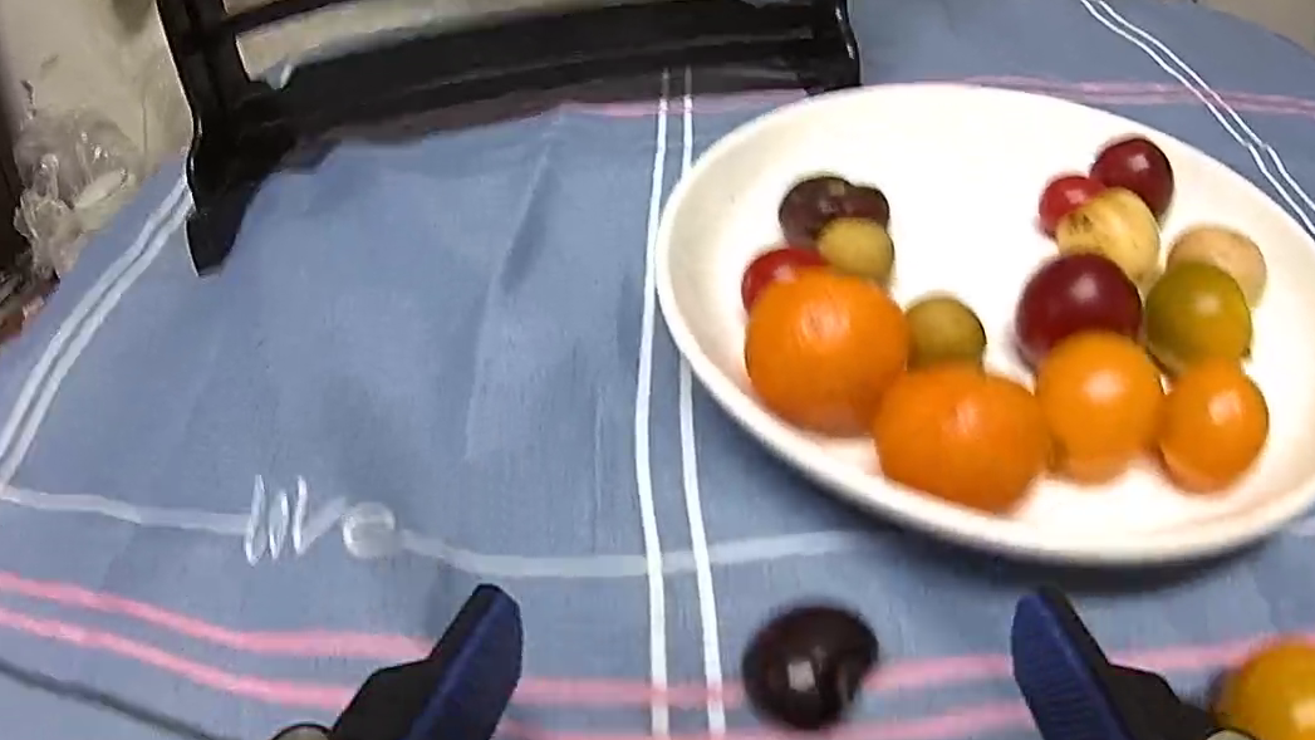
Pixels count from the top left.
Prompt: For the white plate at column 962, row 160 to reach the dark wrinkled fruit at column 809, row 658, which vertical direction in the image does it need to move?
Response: Down

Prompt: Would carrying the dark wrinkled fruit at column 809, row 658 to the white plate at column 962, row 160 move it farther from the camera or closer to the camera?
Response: Farther

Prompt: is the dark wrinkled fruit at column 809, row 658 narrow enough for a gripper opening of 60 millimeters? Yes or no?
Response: Yes

